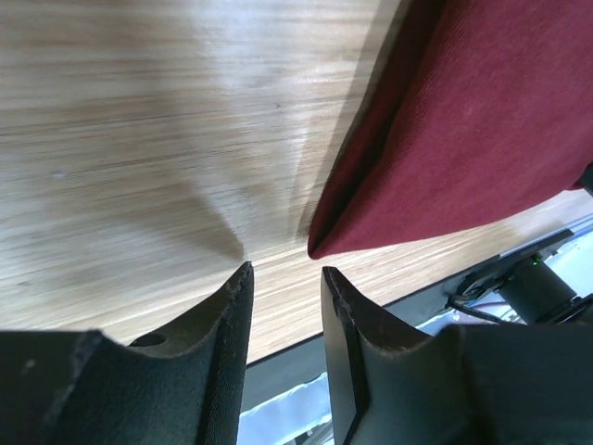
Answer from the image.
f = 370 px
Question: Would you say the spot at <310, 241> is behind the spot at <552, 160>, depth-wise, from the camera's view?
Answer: No

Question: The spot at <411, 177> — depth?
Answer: About 5.7 inches

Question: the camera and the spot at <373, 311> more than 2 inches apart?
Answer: Yes

